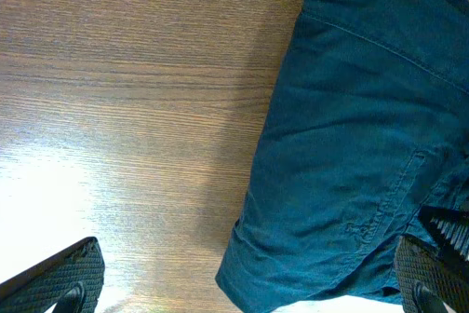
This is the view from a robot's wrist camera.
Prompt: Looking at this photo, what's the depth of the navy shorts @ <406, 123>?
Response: roughly 24.5 centimetres

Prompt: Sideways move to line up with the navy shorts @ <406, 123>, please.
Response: right: 12.7 centimetres

